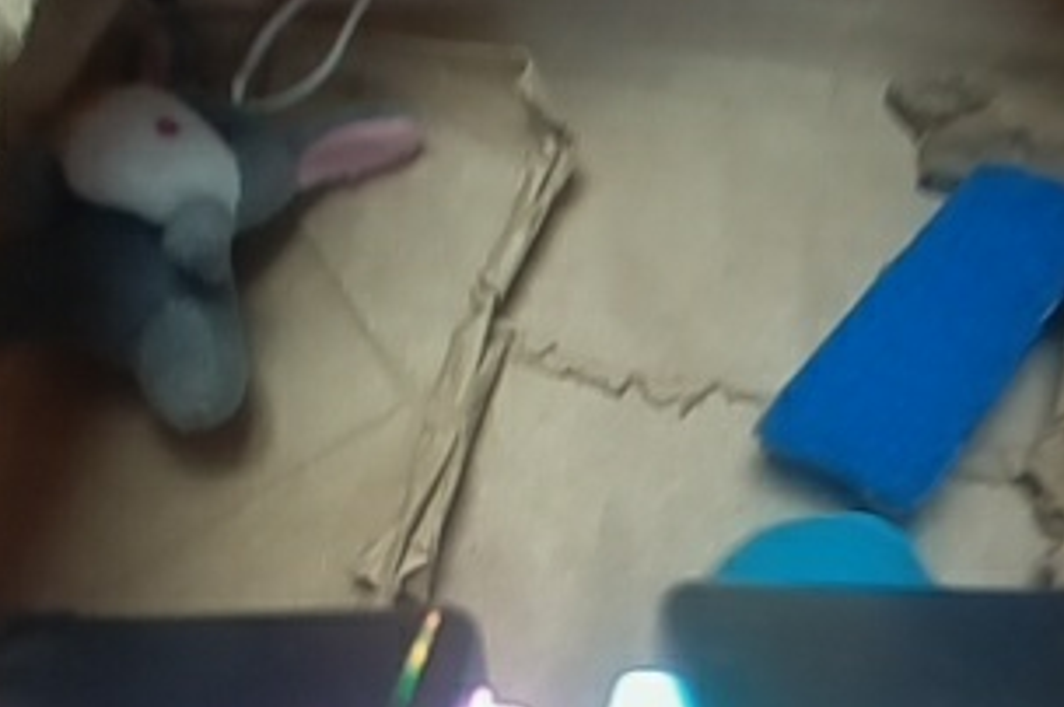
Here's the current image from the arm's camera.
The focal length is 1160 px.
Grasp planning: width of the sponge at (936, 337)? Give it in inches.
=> 1.1 inches
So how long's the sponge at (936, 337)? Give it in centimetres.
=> 6.7 centimetres
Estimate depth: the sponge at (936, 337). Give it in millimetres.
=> 195 millimetres
